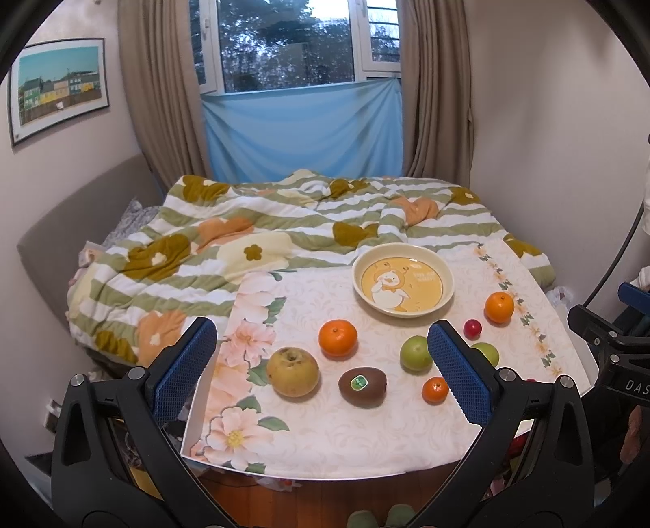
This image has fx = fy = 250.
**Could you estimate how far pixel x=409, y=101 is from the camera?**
126.0 cm

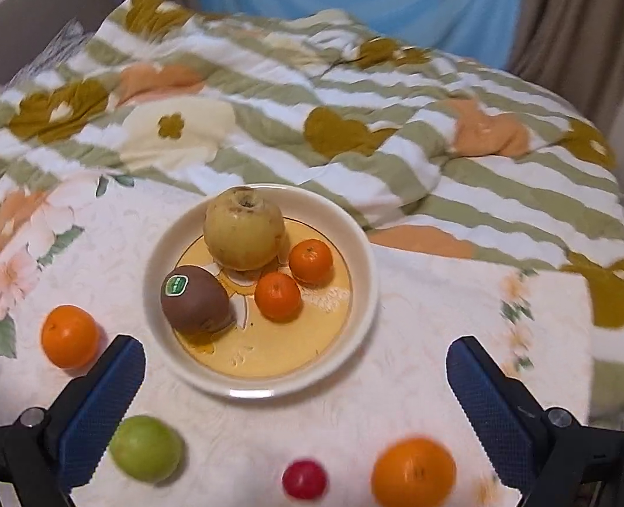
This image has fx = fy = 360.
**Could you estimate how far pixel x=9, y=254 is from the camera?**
33.3 cm

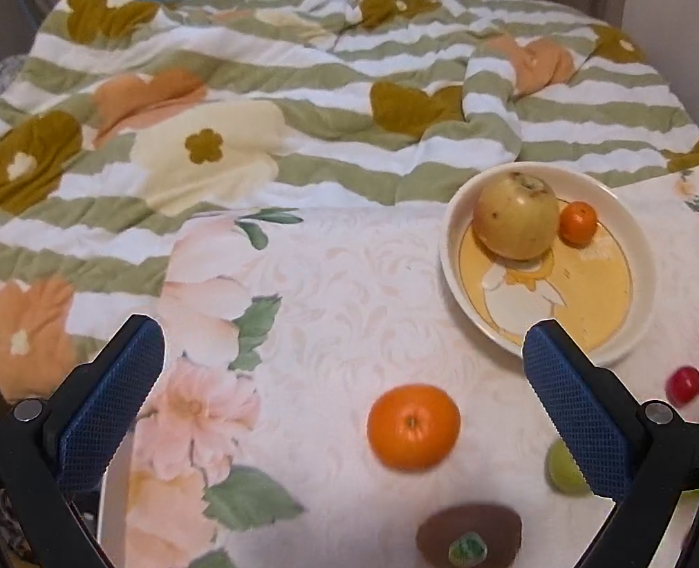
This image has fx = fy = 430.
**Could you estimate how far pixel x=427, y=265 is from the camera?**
35.5 cm

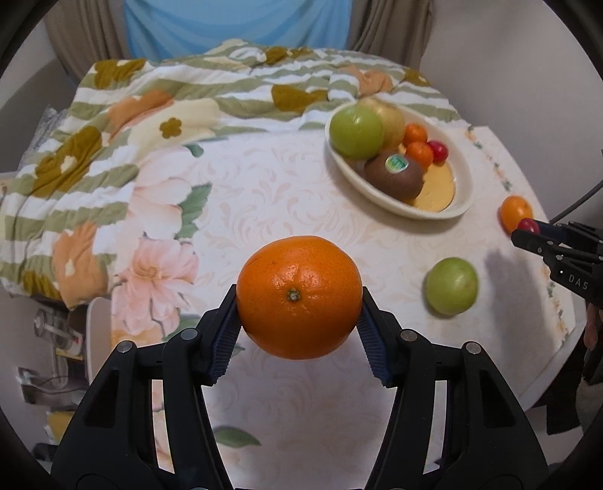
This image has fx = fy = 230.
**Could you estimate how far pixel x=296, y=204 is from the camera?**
23.1 cm

